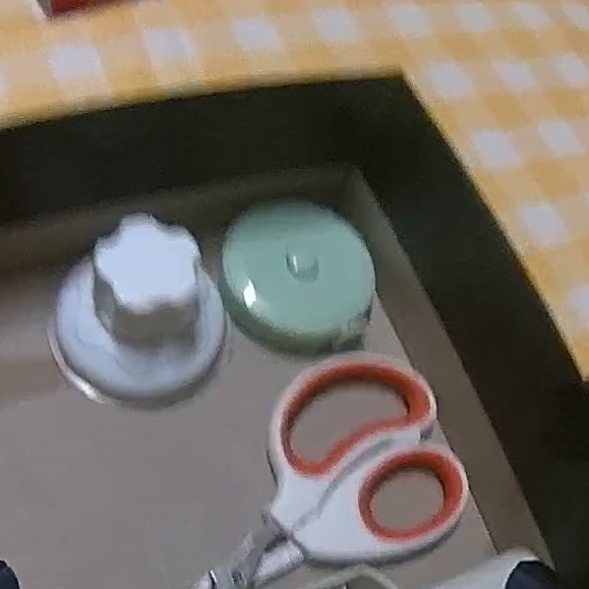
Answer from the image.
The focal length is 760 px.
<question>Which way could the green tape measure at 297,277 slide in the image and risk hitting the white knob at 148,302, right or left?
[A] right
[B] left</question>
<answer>B</answer>
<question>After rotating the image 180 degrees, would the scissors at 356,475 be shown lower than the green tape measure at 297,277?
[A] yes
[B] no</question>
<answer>B</answer>
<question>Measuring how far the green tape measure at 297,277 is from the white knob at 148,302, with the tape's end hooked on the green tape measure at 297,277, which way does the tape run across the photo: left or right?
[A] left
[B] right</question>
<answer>A</answer>
